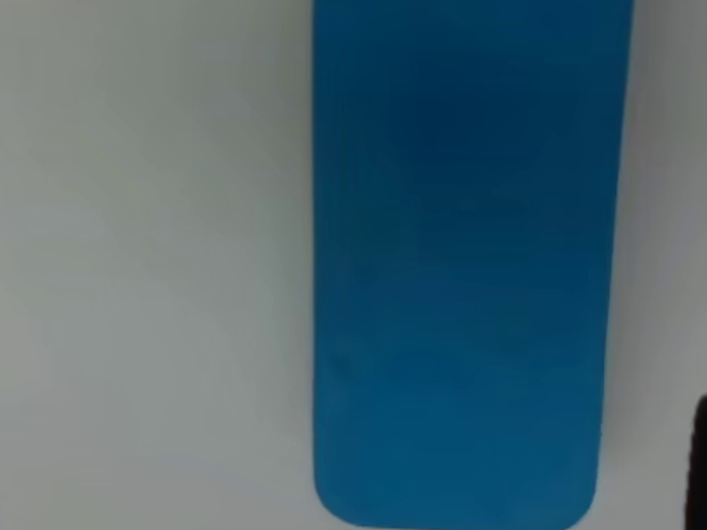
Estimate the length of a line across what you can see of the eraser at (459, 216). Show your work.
True size ≈ 4.9 cm
Edge pixels: (314, 210), (613, 223)
Size in the image = √((613 - 314)² + (223 - 210)²) = 299 px
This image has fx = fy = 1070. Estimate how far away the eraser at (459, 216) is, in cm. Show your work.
Distance from the camera = focal length · true size / size in the image = 1070 · 4.9 / 299 = 17.5 cm
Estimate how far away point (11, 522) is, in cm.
21.7
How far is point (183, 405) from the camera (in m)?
0.208
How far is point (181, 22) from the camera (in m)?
0.189
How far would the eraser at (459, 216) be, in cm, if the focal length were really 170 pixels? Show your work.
Distance from the camera = focal length · true size / size in the image = 170 · 4.9 / 299 = 2.8 cm
